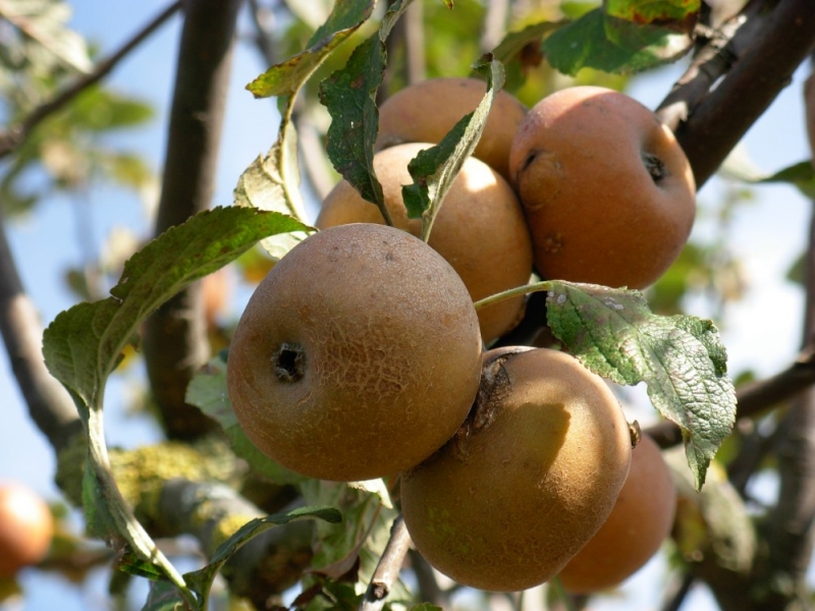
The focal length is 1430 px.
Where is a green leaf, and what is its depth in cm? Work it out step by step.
Pixel: (147, 290)
Edges: (51, 372), (251, 209)
Span in the image = √((251 - 51)² + (372 - 209)²) = 258 px
Physical span ≈ 7.2 cm
Distance from the camera = focal length × physical span / span in the image = 1430 × 7.2 / 258 = 39.9 cm
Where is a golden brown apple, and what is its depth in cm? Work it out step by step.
Pixel: (356, 355)
Edges: (272, 457), (437, 254)
Span in the image = √((437 - 272)² + (457 - 254)²) = 262 px
Physical span ≈ 6.4 cm
Distance from the camera = focal length × physical span / span in the image = 1430 × 6.4 / 262 = 34.9 cm
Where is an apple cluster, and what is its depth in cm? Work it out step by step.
Pixel: (431, 359)
Edges: (443, 571), (512, 99)
Span in the image = √((512 - 443)² + (571 - 99)²) = 477 px
Physical span ≈ 12.5 cm
Distance from the camera = focal length × physical span / span in the image = 1430 × 12.5 / 477 = 37.5 cm
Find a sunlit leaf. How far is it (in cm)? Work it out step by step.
Pixel: (652, 359)
Edges: (550, 282), (731, 427)
Span in the image = √((731 - 550)² + (427 - 282)²) = 232 px
Physical span ≈ 5.9 cm
Distance from the camera = focal length × physical span / span in the image = 1430 × 5.9 / 232 = 36.4 cm
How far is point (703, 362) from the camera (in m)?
0.362
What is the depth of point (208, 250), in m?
0.394
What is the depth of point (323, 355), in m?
0.348
